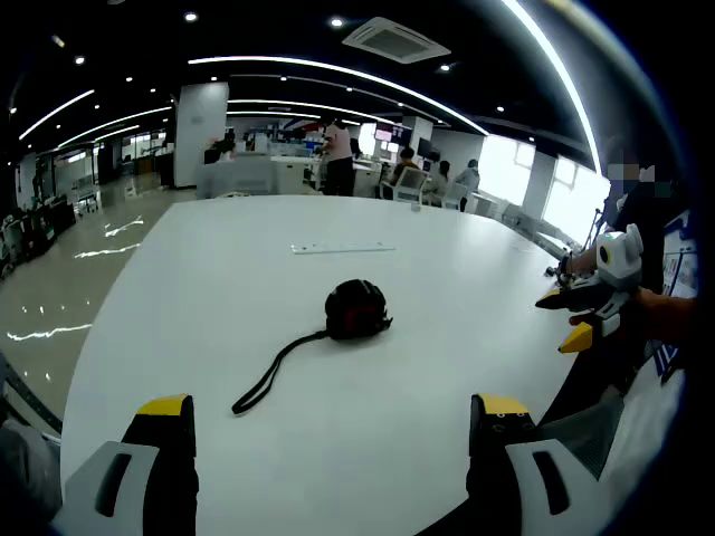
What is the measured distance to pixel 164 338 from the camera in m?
0.284

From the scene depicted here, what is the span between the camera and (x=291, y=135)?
5463 millimetres

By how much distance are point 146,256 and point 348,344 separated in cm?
55.3

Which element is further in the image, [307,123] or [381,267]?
[307,123]

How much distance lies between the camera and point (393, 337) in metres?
0.376

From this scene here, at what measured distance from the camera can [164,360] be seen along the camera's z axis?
0.836 ft

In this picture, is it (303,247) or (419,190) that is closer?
(303,247)

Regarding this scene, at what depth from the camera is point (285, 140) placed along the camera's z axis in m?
5.257

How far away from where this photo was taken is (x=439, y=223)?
3.535 ft

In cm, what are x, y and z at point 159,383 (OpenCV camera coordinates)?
(-24.2, 13.3, 22.3)

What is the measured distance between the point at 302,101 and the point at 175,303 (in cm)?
697.8

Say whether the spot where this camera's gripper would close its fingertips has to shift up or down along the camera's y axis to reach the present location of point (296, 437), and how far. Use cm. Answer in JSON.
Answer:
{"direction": "down", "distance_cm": 11.1}

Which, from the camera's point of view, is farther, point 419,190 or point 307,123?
point 307,123

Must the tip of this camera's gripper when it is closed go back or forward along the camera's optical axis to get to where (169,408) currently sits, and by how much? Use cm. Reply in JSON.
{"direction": "back", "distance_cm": 4.6}

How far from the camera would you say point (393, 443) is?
22.3 centimetres

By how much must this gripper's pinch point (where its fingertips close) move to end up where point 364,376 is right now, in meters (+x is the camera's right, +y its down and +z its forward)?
(0.027, 0.068, 0.188)

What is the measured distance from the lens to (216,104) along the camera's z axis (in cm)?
351.8

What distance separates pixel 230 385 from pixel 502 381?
41.8cm

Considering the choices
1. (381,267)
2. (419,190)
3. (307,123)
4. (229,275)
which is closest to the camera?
(229,275)

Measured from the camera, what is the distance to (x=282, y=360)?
12.08 inches

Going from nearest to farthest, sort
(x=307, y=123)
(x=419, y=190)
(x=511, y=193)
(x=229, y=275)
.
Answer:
(x=229, y=275)
(x=419, y=190)
(x=511, y=193)
(x=307, y=123)

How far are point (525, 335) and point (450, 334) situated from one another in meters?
0.230

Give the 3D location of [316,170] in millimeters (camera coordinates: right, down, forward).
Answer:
(-423, -1875, 3590)

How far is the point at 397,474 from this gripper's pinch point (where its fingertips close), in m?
0.175

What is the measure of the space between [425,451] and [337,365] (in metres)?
0.166

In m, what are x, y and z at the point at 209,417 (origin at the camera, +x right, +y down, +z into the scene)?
(-0.154, 0.155, 0.211)

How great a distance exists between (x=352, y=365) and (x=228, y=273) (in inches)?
12.65
